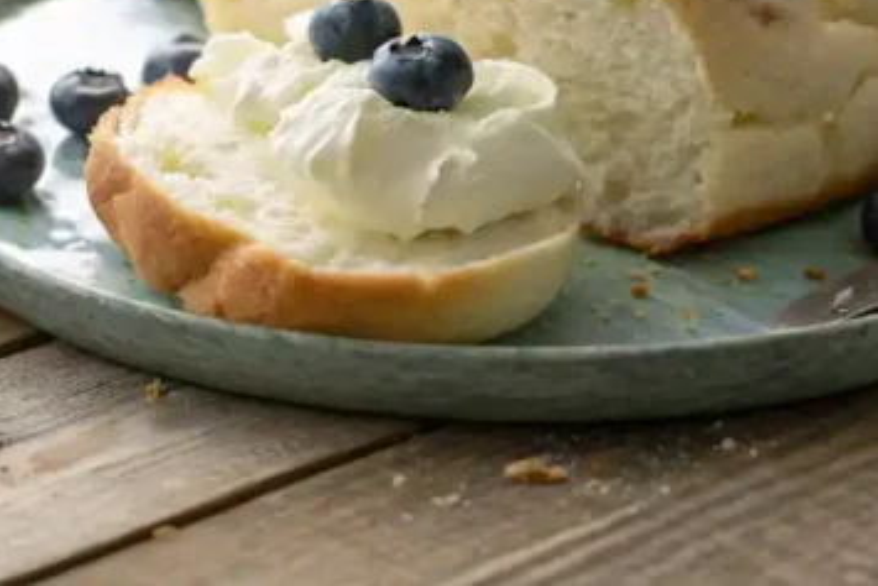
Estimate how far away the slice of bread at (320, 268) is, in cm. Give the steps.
Opposite edges: (86, 156), (553, 303)
Physical size ~ 7.7 cm
Size in the image = sqrt((553 - 86)**2 + (303 - 156)**2) = 490 px
Focal length ~ 4660 px
Depth = focal length * physical size / size in the image = 4660 * 7.7 / 490 = 73.2 cm
